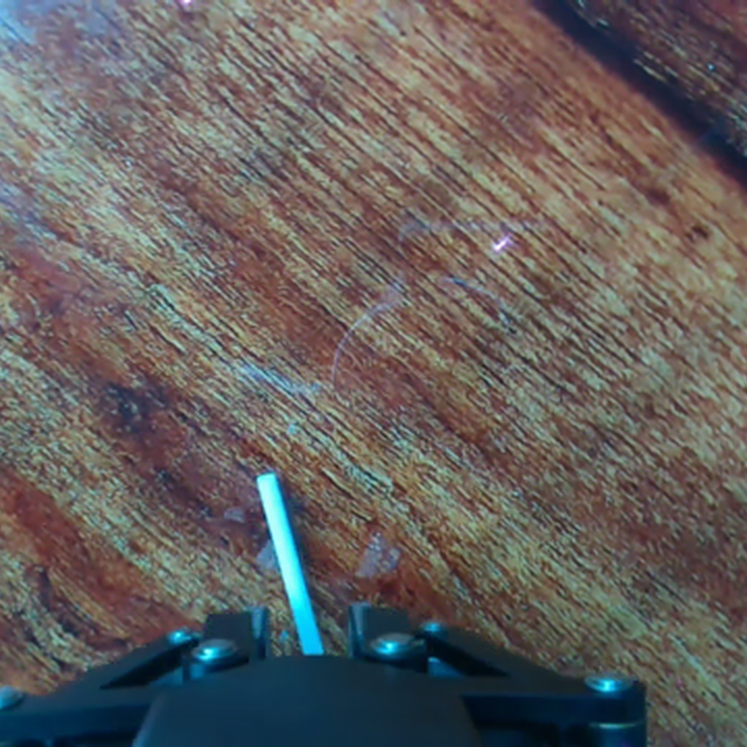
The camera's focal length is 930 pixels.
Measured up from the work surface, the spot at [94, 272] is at 0.000 m.
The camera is 0.260 m above the work surface.
